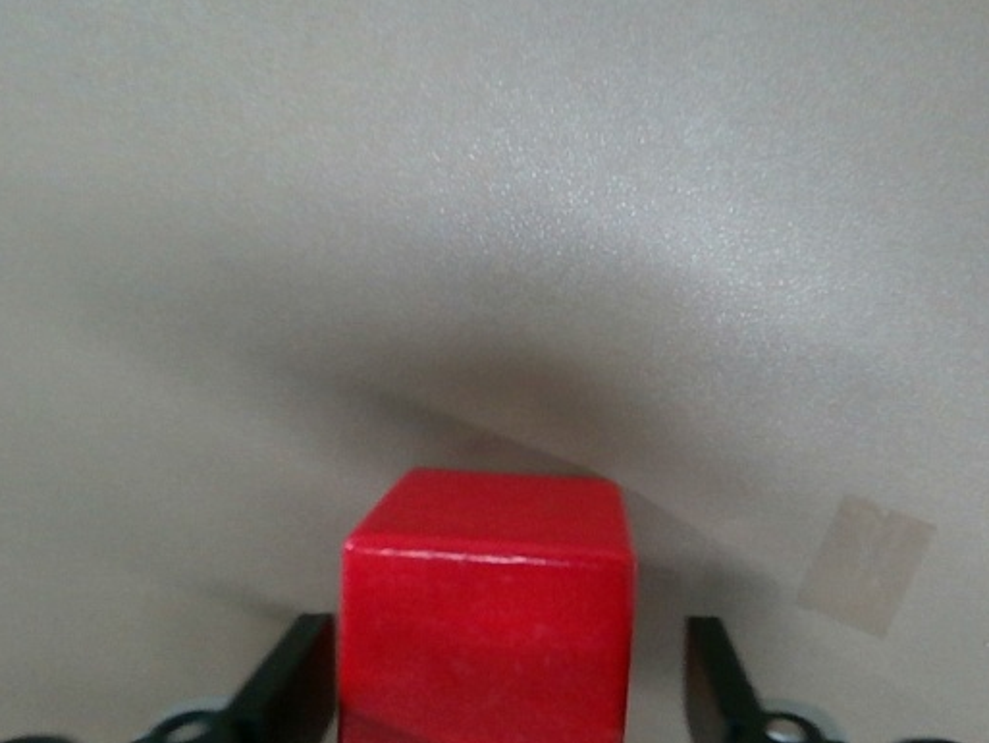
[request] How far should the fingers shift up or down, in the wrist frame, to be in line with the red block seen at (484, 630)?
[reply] up 23 mm
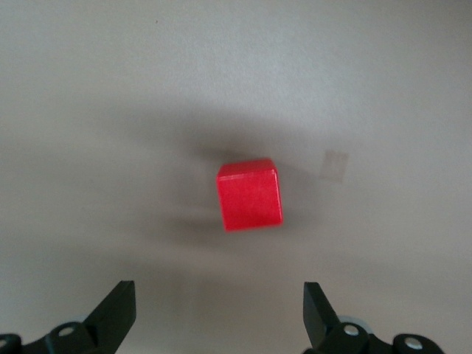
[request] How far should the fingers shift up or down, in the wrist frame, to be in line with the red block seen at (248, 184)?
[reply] up 54 mm
